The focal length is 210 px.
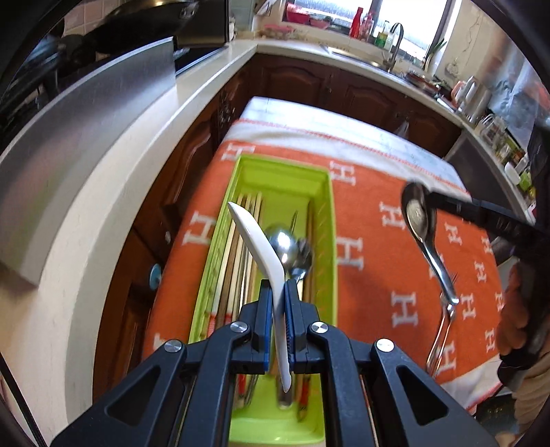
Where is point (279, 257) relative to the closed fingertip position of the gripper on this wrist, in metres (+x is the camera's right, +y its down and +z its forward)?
(0.007, -0.010, 0.089)

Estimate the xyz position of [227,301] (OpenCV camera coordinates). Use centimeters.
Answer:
(-4.5, 6.6, 19.7)

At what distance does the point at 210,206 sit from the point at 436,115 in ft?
3.673

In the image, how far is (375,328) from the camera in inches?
8.11

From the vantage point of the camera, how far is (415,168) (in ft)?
1.312

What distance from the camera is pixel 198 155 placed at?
385mm

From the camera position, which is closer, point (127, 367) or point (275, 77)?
point (127, 367)

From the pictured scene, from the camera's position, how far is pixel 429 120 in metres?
0.720

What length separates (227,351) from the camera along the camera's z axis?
66 millimetres

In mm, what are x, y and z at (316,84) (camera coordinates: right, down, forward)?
(176, -615, 704)

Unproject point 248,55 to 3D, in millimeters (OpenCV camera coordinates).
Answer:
(-80, -558, 483)

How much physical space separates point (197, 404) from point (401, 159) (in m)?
0.536

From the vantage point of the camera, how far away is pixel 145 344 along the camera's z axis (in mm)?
163

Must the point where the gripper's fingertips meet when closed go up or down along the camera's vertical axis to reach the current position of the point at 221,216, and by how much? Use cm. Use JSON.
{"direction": "up", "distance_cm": 5.1}

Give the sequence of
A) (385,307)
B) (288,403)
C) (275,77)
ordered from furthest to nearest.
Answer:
(275,77) → (385,307) → (288,403)

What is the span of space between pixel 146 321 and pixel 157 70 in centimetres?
35.6

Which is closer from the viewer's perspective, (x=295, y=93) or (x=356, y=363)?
(x=356, y=363)

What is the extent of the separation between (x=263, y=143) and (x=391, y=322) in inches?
13.18

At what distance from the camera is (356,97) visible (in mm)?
728

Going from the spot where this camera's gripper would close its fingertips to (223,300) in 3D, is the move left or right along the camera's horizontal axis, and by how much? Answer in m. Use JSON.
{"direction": "left", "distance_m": 0.049}

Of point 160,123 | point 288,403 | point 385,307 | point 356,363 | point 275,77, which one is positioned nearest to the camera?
point 356,363

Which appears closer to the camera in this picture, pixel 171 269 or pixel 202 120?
pixel 171 269

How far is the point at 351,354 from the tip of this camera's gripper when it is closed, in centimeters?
7.3

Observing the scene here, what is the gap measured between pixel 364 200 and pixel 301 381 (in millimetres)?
265

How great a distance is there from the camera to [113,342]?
0.507 feet

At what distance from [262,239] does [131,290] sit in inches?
7.44

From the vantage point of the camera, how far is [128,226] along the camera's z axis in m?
0.158
